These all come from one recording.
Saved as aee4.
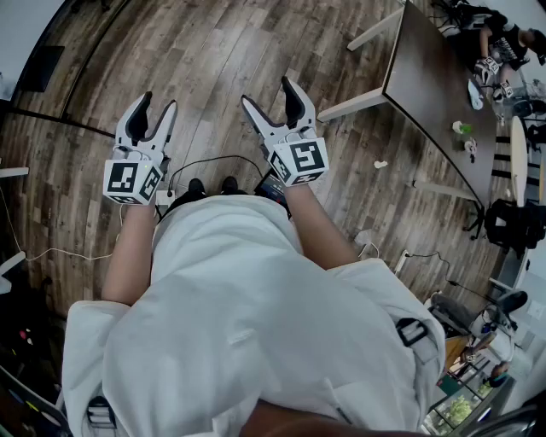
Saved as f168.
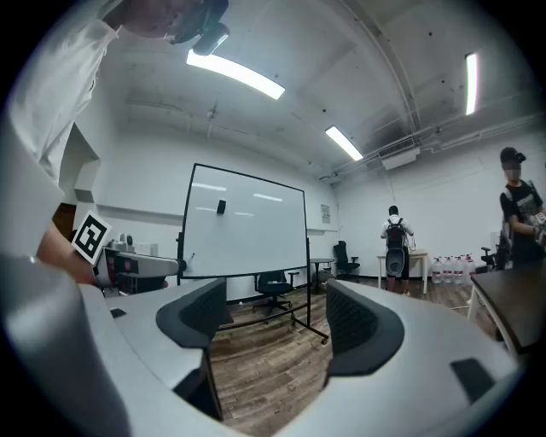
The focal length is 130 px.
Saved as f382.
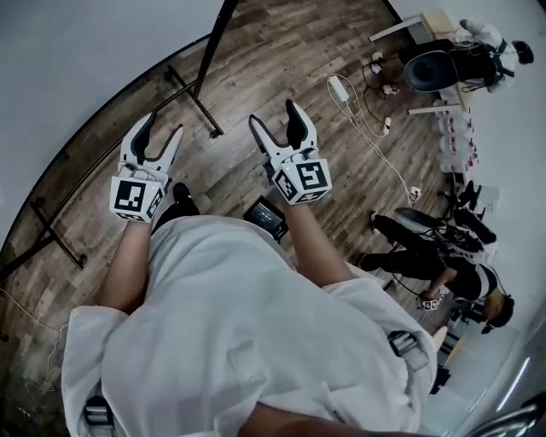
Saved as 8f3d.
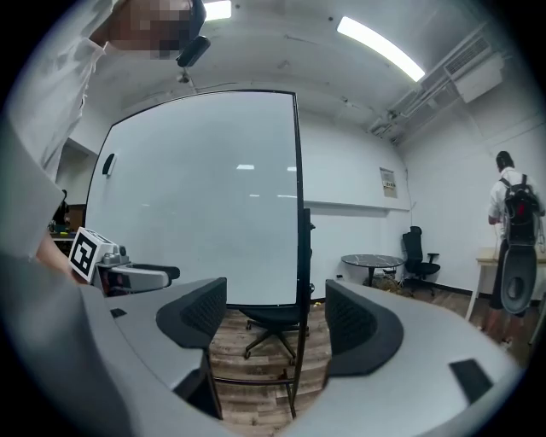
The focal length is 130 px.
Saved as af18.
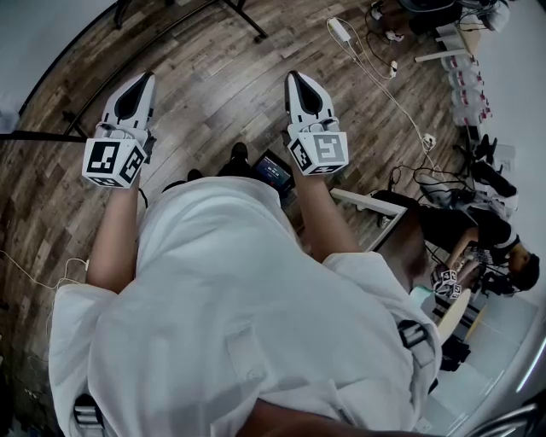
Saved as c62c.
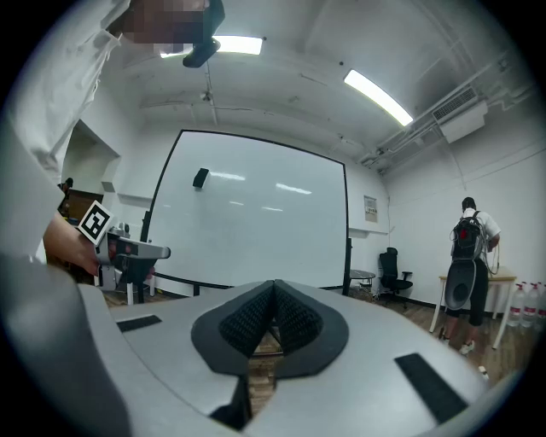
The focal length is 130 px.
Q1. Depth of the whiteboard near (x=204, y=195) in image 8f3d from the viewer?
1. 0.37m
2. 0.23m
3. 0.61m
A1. 1

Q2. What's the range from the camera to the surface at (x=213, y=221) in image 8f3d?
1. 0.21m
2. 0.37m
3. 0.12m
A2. 2

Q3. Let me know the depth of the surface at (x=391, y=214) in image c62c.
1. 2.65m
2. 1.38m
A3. 1

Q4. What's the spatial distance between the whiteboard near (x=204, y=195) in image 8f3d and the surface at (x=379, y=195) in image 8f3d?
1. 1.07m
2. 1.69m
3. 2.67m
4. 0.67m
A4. 3

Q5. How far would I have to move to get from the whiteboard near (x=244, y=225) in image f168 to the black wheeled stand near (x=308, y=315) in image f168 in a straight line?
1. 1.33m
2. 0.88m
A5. 1

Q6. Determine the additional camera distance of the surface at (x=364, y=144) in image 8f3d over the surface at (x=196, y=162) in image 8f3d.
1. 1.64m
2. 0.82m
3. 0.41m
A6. 1

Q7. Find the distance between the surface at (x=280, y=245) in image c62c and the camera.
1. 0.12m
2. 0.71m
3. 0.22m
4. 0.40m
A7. 2

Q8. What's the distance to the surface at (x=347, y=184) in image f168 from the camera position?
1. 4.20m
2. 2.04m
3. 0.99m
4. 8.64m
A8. 1

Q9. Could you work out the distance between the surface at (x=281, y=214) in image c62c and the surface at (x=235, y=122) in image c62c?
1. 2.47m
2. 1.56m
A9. 1

